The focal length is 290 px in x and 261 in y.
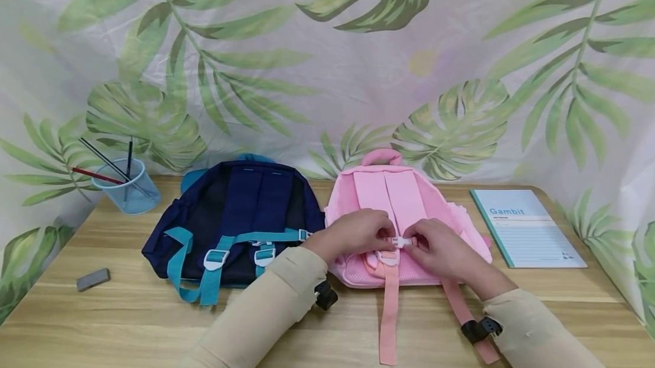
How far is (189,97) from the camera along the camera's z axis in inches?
19.60

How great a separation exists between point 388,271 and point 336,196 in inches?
7.67

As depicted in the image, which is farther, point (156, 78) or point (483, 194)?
point (483, 194)

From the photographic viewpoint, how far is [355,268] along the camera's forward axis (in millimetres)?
469

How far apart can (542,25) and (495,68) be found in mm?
86

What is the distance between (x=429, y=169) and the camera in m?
0.688

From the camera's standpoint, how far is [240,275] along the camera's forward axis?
0.499 meters

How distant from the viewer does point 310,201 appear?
0.587 m

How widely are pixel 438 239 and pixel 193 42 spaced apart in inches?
20.02

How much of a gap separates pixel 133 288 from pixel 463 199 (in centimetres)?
68.3

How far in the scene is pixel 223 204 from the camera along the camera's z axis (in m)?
0.570

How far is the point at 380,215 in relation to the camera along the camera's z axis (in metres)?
0.484

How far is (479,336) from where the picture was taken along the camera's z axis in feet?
1.366

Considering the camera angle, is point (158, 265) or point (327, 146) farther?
point (327, 146)

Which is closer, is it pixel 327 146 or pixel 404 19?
pixel 404 19

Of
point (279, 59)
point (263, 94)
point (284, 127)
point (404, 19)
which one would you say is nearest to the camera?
point (404, 19)

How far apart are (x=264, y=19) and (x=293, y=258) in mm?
397

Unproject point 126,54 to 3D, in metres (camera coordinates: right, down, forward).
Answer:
(-0.297, -0.214, 0.420)

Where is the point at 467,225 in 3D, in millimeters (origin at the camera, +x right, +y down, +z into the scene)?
(266, 89, 549)

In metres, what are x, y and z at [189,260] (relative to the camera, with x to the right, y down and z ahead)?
(-0.230, 0.143, 0.478)

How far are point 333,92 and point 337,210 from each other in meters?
0.253

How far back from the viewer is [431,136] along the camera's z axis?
631mm

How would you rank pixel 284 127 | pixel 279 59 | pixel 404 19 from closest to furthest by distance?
pixel 404 19, pixel 279 59, pixel 284 127
